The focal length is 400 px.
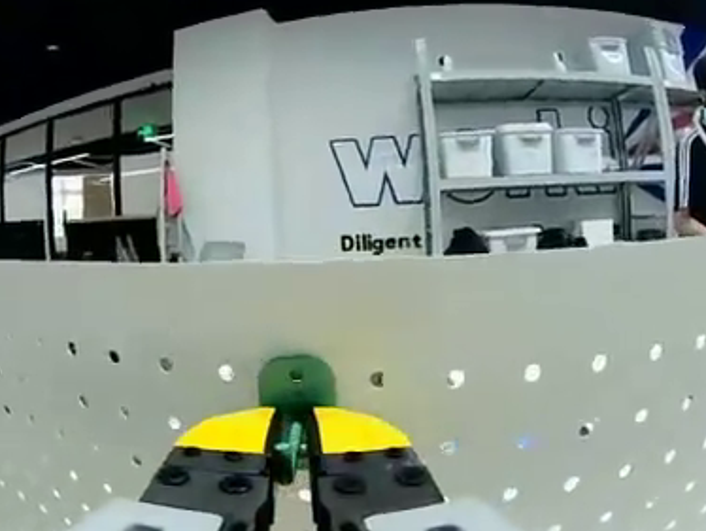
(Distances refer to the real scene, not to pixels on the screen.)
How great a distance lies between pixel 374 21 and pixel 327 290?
2854 millimetres

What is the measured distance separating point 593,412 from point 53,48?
12.139 ft

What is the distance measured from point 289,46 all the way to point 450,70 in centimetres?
127.7

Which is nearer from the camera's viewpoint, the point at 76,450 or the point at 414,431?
the point at 414,431

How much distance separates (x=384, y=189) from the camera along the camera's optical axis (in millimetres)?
2569

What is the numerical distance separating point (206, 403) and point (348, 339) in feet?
0.190

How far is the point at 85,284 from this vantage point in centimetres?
13.1

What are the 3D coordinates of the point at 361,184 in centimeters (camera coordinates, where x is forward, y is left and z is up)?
(258.0, -6.1, 52.7)

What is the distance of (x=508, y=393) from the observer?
0.118m

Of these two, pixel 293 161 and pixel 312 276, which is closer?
pixel 312 276

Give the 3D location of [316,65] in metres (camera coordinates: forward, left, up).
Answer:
(2.504, 0.220, 1.375)

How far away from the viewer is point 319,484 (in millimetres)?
77

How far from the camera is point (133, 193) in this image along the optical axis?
3.208m

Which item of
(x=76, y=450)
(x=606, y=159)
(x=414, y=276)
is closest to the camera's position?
(x=414, y=276)

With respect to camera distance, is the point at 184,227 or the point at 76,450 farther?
the point at 184,227

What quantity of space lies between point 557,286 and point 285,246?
2.619 meters

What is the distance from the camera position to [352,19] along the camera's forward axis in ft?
7.975

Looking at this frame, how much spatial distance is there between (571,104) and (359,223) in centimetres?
171.6

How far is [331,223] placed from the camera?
2633 mm

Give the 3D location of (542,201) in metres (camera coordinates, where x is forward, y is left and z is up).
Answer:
(2.406, -1.265, 0.382)

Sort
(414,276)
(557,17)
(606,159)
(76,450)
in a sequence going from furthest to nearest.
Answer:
(557,17) → (606,159) → (76,450) → (414,276)

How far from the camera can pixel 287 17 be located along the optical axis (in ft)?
8.313

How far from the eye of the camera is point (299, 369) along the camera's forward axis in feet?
0.396
